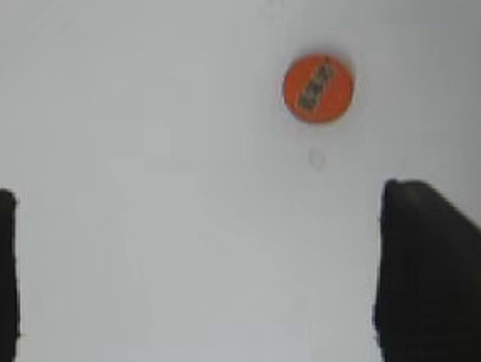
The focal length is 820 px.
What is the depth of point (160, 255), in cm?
36.0
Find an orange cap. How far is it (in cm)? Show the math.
Location: (317, 88)
Edge pixels: (283, 88), (352, 88)
Span in the image = 352 − 283 = 69 px
True span ≈ 2.9 cm
Distance = focal length × true span / span in the image = 820 × 2.9 / 69 = 34.5 cm
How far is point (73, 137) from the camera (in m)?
0.37
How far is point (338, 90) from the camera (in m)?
0.35
